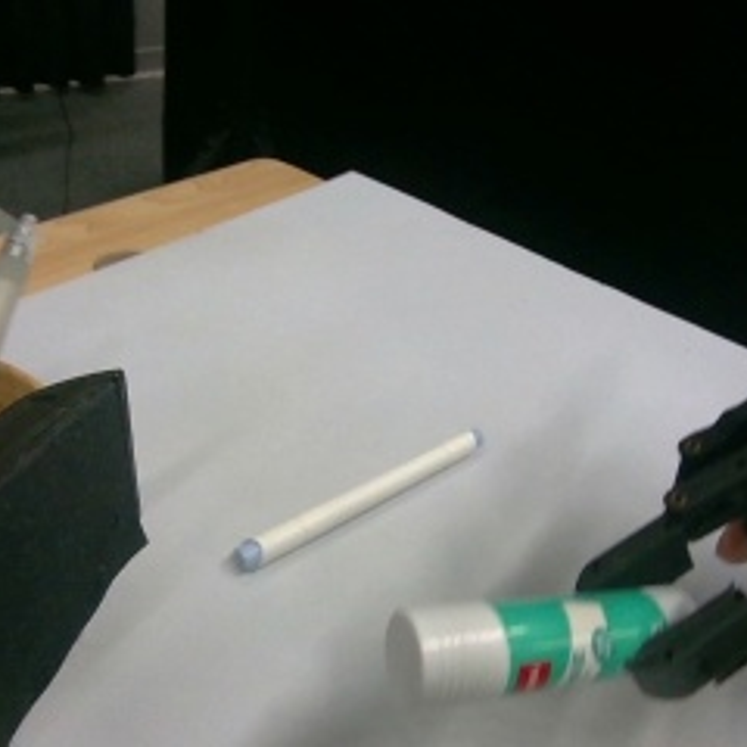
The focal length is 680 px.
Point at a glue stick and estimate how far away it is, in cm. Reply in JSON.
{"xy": [474, 648], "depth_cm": 17.5}
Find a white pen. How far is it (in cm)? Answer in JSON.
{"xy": [325, 518], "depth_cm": 29.4}
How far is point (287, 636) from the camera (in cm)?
25.8
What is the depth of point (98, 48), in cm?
225.1
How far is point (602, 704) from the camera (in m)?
0.26
